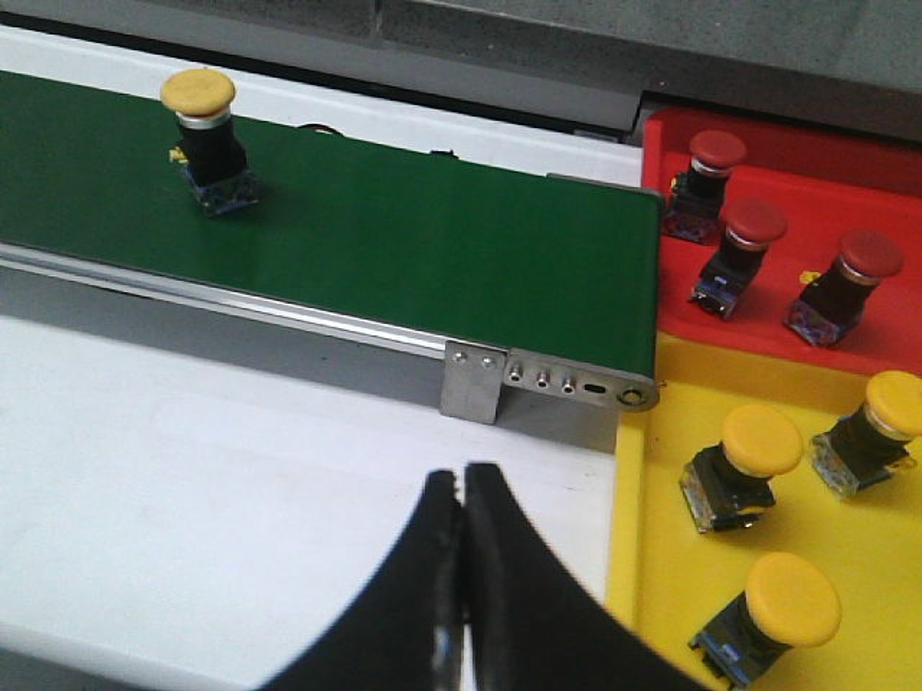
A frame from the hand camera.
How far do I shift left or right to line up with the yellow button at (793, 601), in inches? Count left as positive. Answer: -5.2
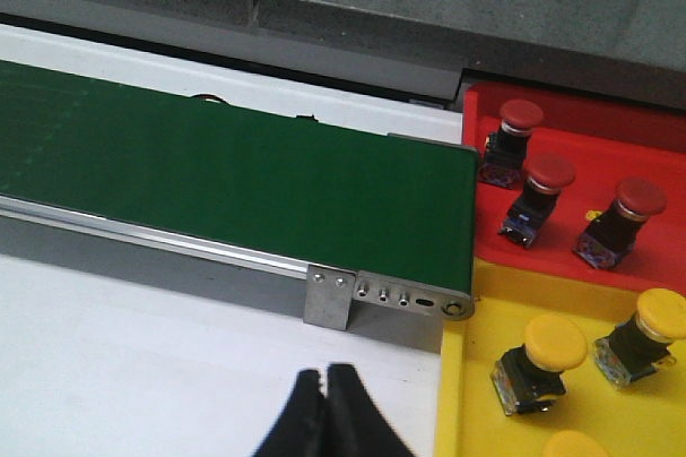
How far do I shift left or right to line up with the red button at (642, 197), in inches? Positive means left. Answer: -9.3
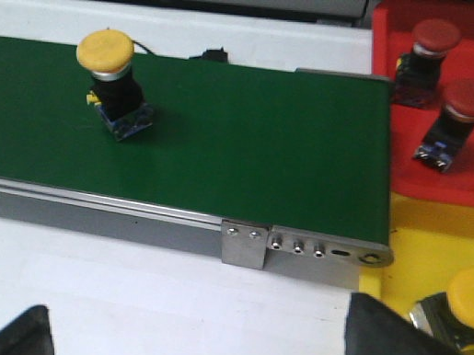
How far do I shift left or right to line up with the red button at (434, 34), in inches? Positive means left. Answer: -7.7
